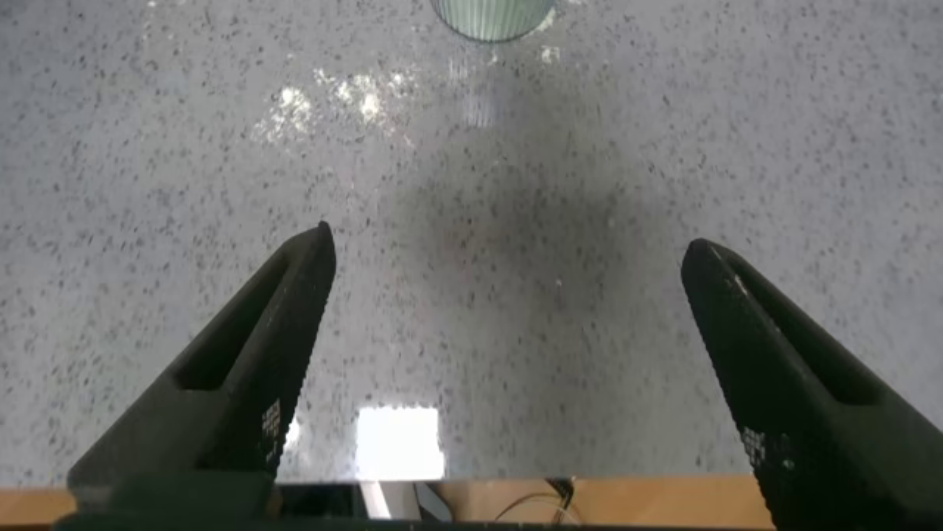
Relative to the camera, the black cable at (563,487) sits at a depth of 246 mm.
